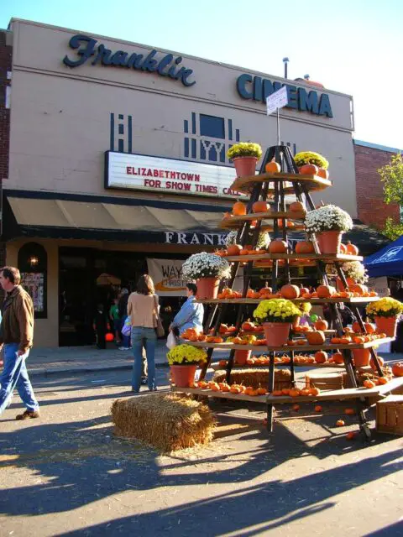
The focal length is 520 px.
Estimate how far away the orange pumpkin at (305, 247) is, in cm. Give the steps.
Edges: (294, 248), (314, 248)
True size ≈ 24.6 cm
Apparent size = 314 - 294 = 20 px
Depth = focal length * true size / apparent size = 520 * 24.6 / 20 = 639.6 cm
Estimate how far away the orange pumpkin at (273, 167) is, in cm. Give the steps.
Edges: (265, 167), (280, 167)
True size ≈ 20.4 cm
Apparent size = 280 - 265 = 15 px
Depth = focal length * true size / apparent size = 520 * 20.4 / 15 = 707.2 cm
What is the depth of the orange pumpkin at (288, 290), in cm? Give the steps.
Edges: (279, 291), (300, 291)
True size ≈ 24.0 cm
Apparent size = 300 - 279 = 21 px
Depth = focal length * true size / apparent size = 520 * 24.0 / 21 = 594.3 cm
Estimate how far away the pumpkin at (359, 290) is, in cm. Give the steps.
Edges: (349, 290), (367, 290)
True size ≈ 24.6 cm
Apparent size = 367 - 349 = 18 px
Depth = focal length * true size / apparent size = 520 * 24.6 / 18 = 710.7 cm
